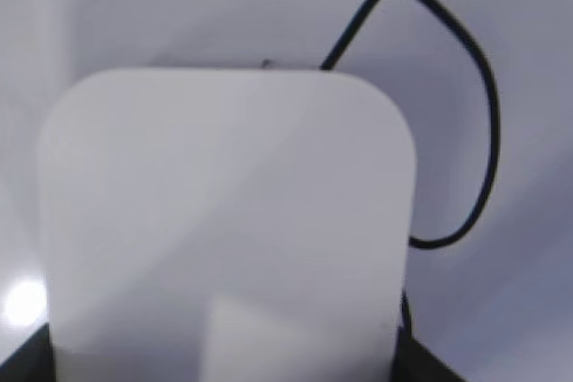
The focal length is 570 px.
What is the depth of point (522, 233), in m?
0.13
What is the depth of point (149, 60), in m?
0.12
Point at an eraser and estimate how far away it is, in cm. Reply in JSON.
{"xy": [223, 246], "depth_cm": 10.0}
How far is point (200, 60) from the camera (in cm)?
11.9
